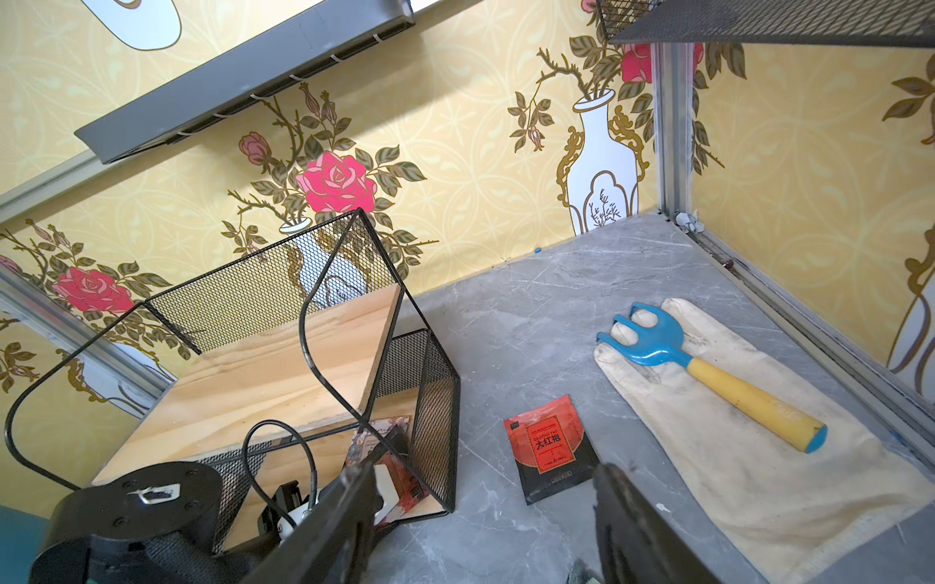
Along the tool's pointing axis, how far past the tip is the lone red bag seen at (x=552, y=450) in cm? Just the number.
17.1

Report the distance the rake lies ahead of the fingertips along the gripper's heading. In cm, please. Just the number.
15.8

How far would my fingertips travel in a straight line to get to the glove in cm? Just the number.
28.5

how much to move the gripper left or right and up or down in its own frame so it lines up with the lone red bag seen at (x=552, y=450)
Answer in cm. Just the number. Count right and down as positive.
[7.4, 19.5]

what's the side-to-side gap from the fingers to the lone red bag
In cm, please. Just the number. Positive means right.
7.4

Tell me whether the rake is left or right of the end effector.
right

